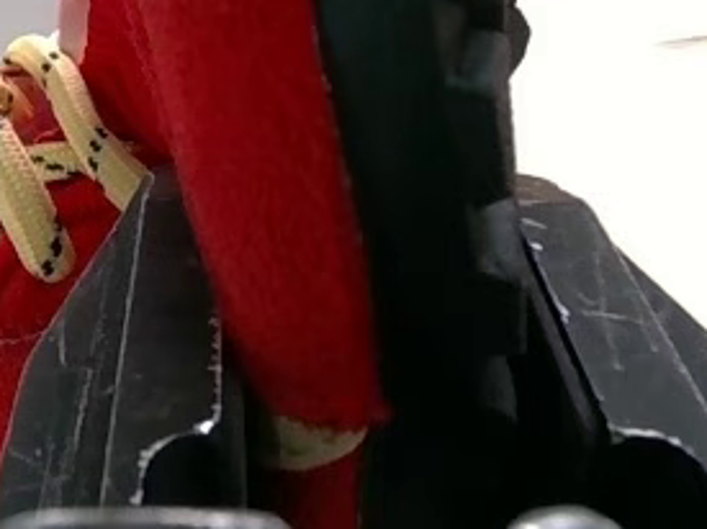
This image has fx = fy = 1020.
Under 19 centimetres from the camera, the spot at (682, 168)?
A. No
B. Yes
A

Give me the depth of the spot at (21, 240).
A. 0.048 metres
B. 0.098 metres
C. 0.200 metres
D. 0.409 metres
B

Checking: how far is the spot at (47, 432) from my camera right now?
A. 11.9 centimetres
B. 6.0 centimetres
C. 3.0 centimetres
B

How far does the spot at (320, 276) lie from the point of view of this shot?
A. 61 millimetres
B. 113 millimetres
A

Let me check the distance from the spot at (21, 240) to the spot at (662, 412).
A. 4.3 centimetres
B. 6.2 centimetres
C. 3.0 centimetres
B

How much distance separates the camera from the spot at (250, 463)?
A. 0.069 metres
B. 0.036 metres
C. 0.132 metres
A

